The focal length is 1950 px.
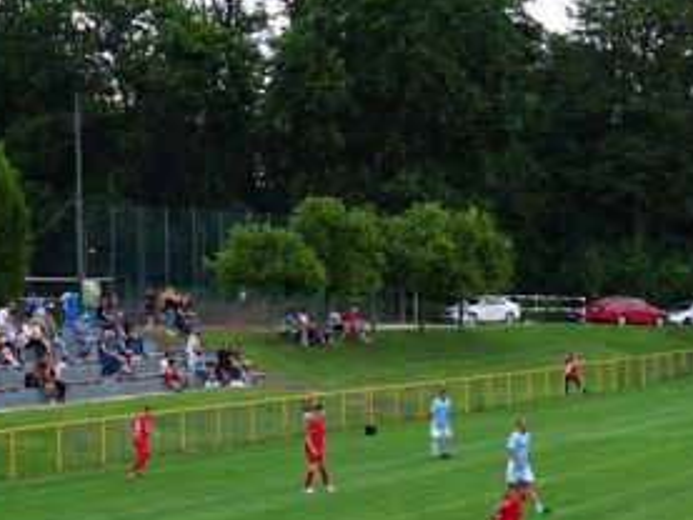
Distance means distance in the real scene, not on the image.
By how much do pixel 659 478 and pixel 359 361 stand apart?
114 feet

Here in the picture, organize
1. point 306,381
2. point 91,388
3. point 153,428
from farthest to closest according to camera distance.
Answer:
point 306,381 > point 91,388 > point 153,428

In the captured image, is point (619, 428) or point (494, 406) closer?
point (619, 428)

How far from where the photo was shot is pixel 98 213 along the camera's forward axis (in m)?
79.4

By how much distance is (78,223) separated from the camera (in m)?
72.8

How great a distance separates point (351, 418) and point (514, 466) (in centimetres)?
2517

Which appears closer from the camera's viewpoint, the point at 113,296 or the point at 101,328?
the point at 101,328

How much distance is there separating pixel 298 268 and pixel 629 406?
1468 centimetres

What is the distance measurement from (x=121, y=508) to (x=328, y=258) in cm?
4103

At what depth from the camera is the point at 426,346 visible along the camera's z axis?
80166 millimetres

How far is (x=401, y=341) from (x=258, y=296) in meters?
6.13

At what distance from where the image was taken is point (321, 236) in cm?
7684

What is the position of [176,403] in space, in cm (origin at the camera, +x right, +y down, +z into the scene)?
(-497, 421, 5681)

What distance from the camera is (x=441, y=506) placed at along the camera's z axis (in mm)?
35704

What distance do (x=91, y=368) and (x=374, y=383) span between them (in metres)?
13.9

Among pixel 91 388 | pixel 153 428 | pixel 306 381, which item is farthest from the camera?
pixel 306 381

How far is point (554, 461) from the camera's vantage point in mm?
44336

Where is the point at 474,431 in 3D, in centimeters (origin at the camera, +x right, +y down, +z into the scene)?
(353, 476, 5466)

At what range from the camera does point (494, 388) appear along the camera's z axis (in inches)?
2602

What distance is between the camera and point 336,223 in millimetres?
77127

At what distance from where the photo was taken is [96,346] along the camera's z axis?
62.1 meters

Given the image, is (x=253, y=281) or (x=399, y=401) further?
(x=253, y=281)

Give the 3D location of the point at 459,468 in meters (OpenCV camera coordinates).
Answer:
(2.46, 4.59, 43.29)
